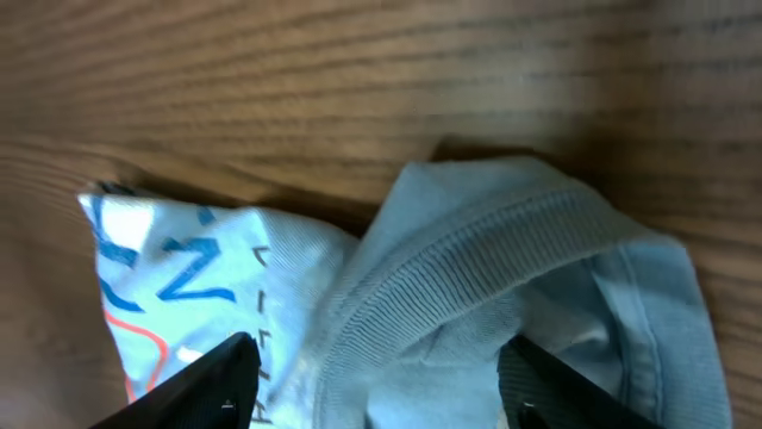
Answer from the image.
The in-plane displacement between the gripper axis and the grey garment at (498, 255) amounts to 2.7 cm to the right and 2.8 cm up.
